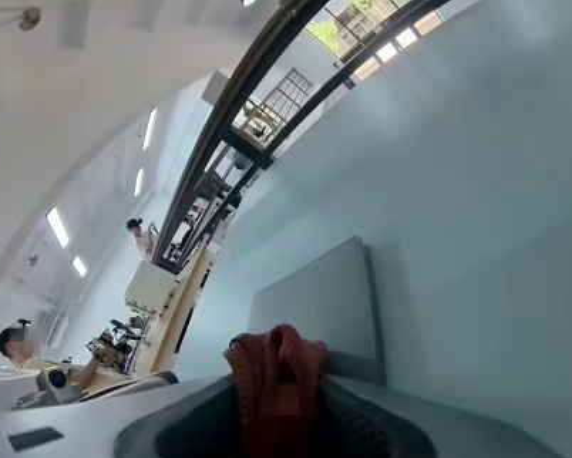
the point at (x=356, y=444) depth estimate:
5.0 centimeters
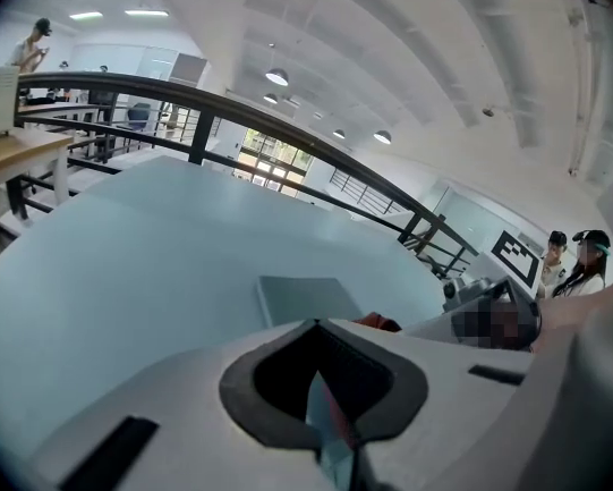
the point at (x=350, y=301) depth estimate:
27.3 centimeters
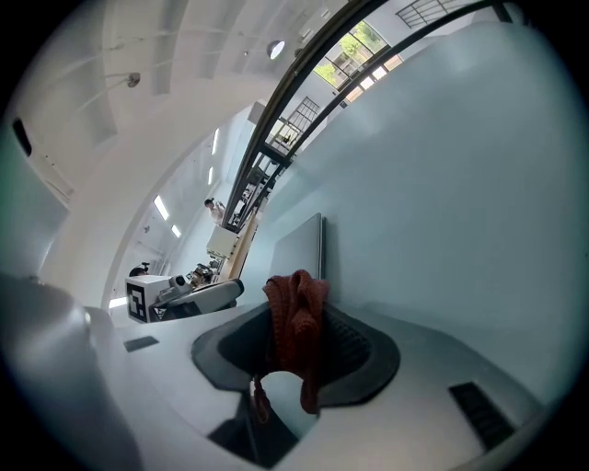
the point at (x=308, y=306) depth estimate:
8.8 centimeters
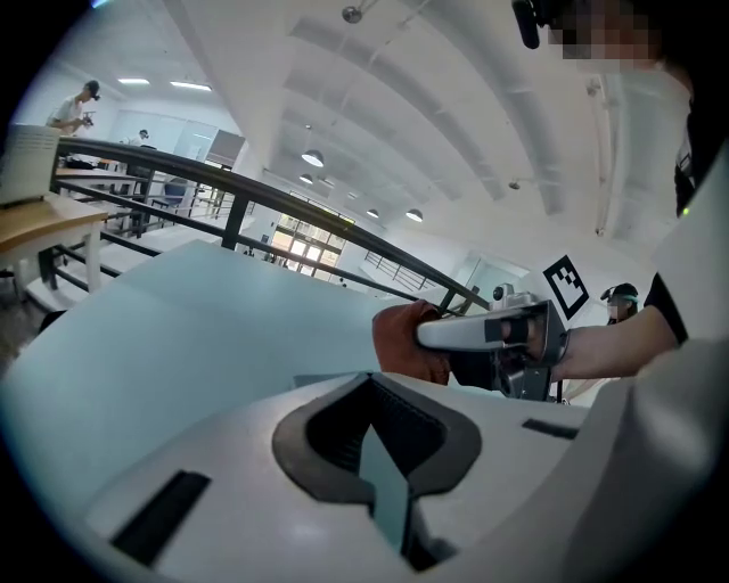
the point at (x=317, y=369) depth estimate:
25.5 centimeters
